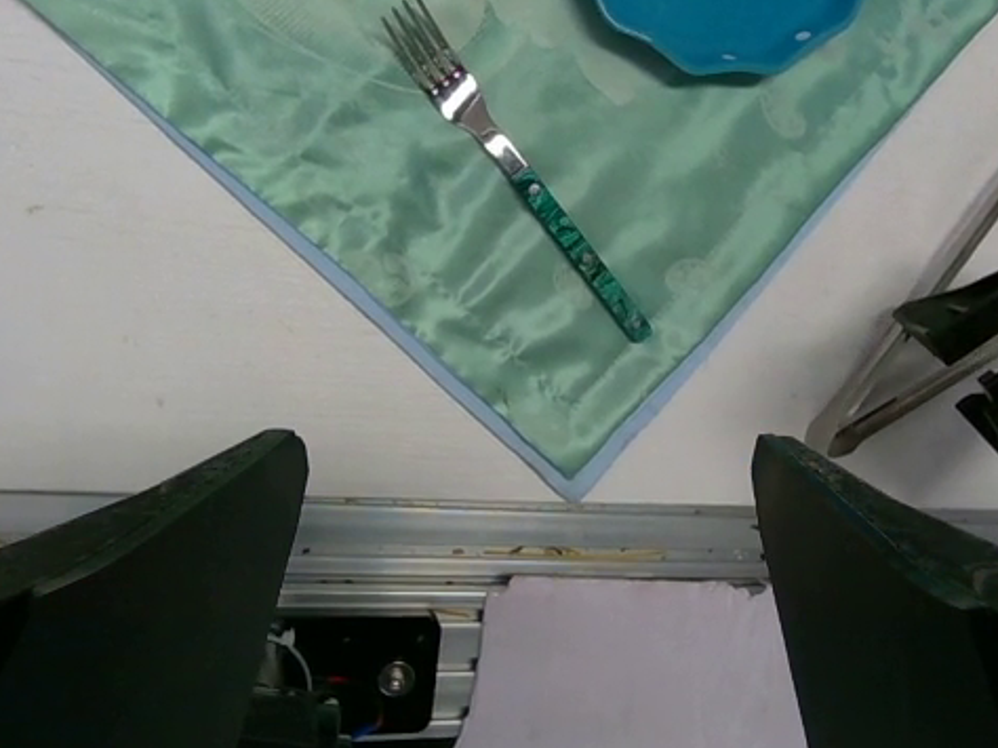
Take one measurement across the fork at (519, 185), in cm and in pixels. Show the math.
Physical span: about 20.6 cm
Edges: (394, 7), (625, 336)
Span in pixels = sqrt((625 - 394)^2 + (336 - 7)^2) = 402 px
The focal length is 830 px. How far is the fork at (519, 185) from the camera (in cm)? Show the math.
Depth = focal length * physical span / span in pixels = 830 * 20.6 / 402 = 42.5 cm
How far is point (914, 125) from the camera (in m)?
0.496
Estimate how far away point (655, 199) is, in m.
0.453
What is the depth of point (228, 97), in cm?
38.7
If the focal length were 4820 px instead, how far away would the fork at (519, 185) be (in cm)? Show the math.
Depth = focal length * physical span / span in pixels = 4820 * 20.6 / 402 = 247.0 cm
